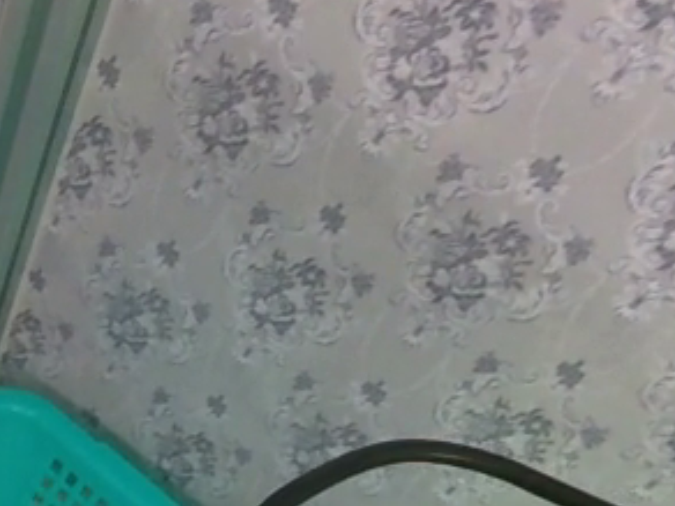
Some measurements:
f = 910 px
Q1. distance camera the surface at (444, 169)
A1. 36.4 centimetres

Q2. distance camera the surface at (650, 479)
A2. 39.4 centimetres

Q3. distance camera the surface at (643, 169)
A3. 34.2 centimetres

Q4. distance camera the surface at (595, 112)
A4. 33.9 centimetres

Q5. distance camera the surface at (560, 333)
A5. 37.9 centimetres

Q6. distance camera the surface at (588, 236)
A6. 35.8 centimetres

